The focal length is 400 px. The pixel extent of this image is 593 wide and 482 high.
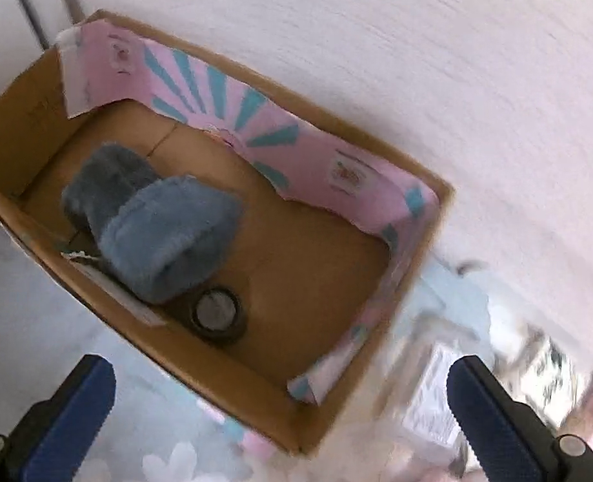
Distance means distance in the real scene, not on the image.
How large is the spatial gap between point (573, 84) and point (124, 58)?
0.978 feet

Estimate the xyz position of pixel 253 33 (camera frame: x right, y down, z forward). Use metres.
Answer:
(-0.023, -0.119, 0.206)

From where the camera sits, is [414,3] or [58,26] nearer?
[414,3]

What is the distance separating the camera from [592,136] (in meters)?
0.134

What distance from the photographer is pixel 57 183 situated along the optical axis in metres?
0.295

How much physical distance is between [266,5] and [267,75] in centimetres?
5.1

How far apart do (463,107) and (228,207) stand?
0.503 feet

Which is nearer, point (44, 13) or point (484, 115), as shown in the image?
point (484, 115)

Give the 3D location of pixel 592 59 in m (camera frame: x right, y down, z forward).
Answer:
(0.115, -0.070, 0.109)

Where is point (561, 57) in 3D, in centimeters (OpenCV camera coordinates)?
(10.5, -7.2, 11.8)

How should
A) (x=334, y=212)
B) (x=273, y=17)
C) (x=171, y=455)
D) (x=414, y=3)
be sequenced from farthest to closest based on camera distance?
(x=334, y=212), (x=171, y=455), (x=273, y=17), (x=414, y=3)

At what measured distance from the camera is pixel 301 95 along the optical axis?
228 mm

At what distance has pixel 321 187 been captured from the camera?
26.4 cm

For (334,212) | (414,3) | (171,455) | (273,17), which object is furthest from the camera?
(334,212)

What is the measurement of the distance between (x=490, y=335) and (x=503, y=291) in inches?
1.50

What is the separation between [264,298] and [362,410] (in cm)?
10.4

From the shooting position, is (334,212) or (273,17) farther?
(334,212)

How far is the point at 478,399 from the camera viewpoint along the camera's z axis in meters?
0.083

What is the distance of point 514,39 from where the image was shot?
127 mm

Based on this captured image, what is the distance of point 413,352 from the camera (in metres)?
0.267

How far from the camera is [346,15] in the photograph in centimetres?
16.6

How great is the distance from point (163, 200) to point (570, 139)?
8.63 inches

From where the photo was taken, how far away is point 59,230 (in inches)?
11.06
